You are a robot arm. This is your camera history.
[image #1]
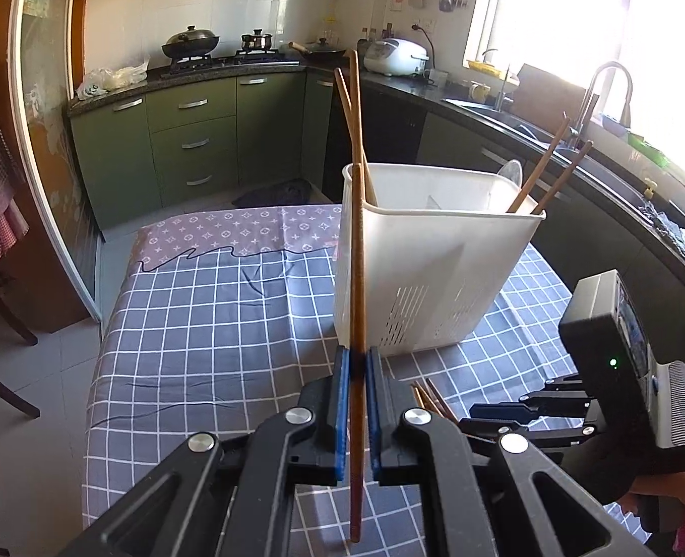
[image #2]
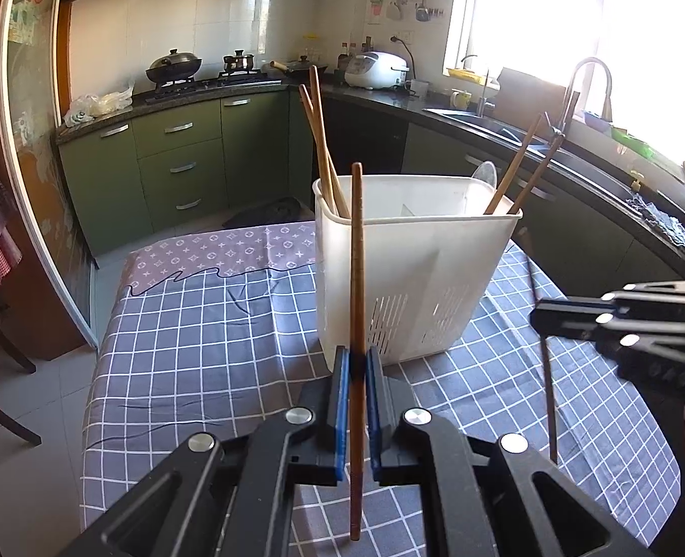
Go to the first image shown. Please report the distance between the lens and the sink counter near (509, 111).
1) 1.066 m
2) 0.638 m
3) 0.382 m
1) 1.066 m
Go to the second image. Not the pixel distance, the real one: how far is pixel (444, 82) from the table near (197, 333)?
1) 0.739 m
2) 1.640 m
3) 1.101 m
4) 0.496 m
2) 1.640 m
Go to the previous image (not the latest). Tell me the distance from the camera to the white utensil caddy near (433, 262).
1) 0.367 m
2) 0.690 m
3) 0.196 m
3) 0.196 m
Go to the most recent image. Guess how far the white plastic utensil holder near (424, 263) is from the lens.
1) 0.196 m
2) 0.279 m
1) 0.196 m
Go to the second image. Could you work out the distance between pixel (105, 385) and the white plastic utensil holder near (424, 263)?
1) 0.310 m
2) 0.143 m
1) 0.310 m
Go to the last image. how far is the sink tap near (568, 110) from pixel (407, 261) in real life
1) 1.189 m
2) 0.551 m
1) 1.189 m
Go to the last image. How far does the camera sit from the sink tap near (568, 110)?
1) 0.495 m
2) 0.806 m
2) 0.806 m
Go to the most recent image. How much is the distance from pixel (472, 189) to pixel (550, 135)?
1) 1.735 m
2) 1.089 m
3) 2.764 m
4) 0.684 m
2) 1.089 m
